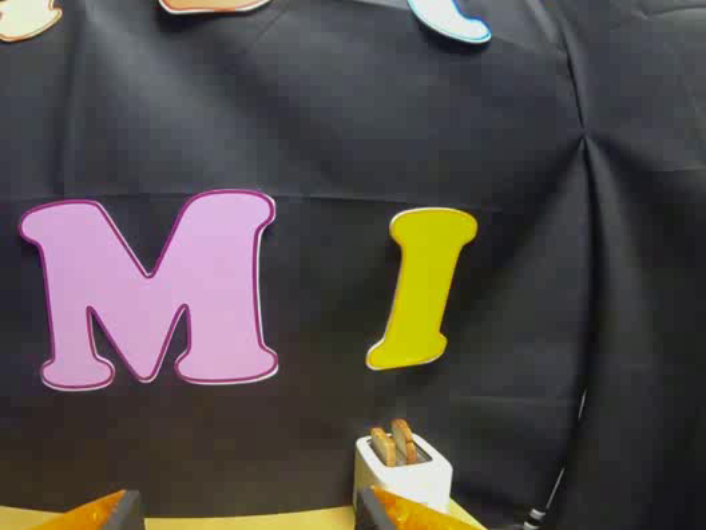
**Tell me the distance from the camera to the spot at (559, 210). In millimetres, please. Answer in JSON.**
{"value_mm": 793}

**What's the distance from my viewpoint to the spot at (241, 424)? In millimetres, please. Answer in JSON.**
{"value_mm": 613}

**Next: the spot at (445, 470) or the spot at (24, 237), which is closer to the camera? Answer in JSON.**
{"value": "spot at (24, 237)"}

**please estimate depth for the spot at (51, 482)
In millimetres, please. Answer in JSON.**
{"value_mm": 505}

